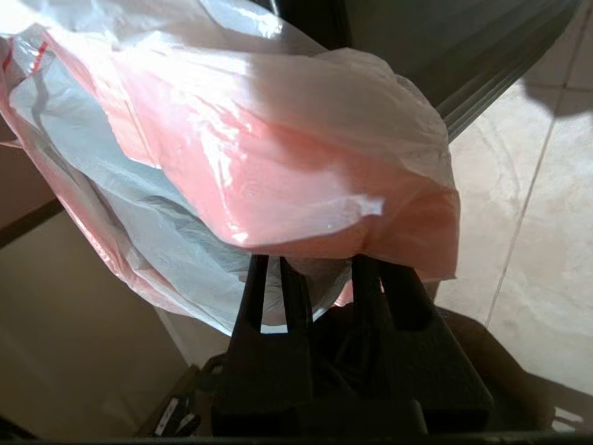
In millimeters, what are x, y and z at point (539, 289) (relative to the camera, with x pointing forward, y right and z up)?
(466, 283, -79)

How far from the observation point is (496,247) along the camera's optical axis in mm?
464

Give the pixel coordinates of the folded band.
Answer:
(276,155)

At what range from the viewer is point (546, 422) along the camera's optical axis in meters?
0.58

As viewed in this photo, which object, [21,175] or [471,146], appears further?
[21,175]

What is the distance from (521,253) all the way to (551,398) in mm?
246

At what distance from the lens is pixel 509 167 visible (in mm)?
406

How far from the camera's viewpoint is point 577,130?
14.07 inches

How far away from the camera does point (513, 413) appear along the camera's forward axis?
1.937 ft

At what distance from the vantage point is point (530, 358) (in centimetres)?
52.7

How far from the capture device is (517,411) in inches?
23.20

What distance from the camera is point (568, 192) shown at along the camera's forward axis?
1.282 ft

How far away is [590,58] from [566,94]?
32mm

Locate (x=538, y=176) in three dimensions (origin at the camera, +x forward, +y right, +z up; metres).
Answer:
(0.396, 0.240, 0.046)

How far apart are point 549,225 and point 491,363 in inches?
9.80

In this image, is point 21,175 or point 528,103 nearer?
point 528,103

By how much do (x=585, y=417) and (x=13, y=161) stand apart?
0.86 metres

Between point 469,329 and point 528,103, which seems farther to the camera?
point 469,329
